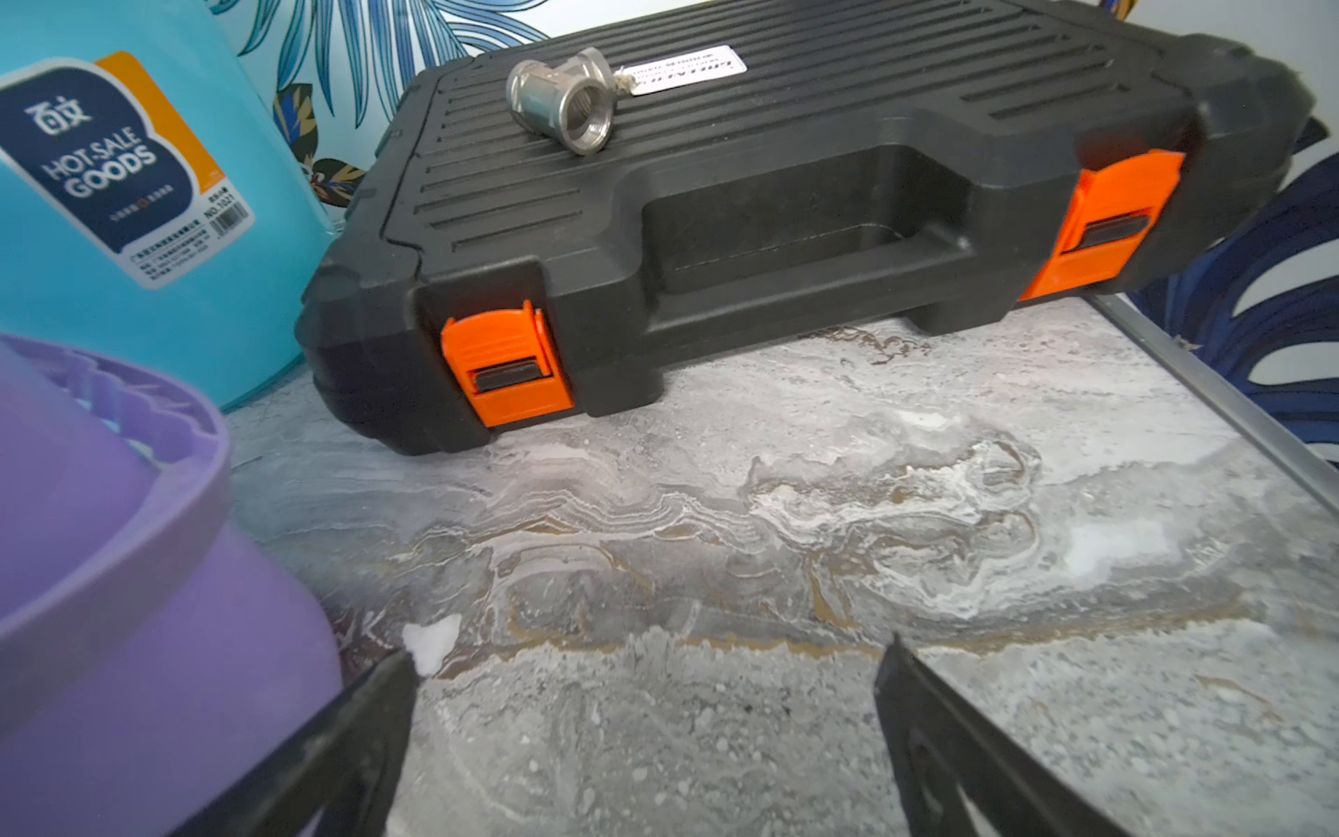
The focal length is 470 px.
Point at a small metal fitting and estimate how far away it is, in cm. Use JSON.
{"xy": [565, 98], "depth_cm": 18.6}
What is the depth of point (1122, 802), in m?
0.11
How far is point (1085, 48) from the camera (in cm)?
19.2
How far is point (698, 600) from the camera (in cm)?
14.8
